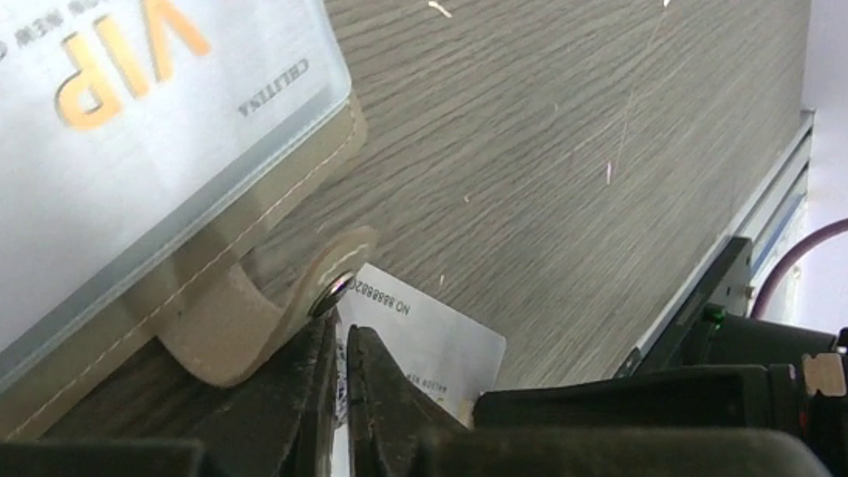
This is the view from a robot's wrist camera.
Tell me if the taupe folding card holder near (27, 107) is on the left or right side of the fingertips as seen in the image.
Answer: left
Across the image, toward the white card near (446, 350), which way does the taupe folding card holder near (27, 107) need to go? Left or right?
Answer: right
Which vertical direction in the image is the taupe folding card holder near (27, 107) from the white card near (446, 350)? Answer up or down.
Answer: up
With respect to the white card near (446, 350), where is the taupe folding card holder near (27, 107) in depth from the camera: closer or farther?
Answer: closer
